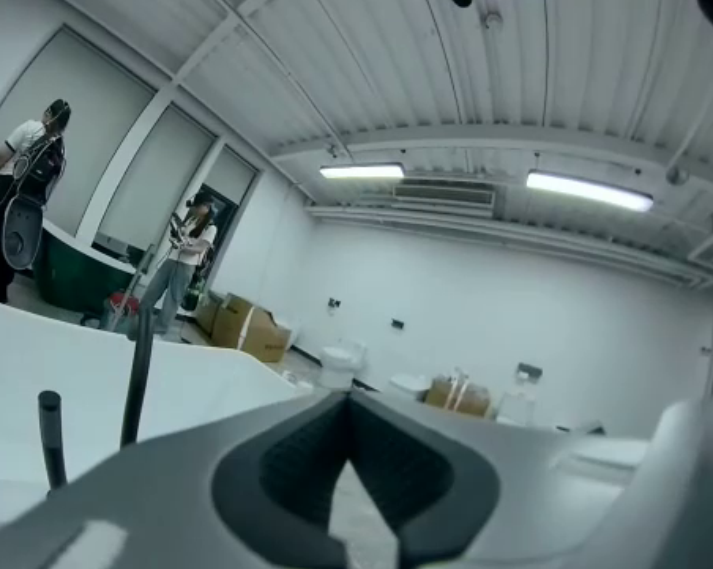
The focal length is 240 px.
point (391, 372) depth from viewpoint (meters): 3.02
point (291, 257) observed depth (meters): 4.01
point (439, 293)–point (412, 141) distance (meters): 1.90
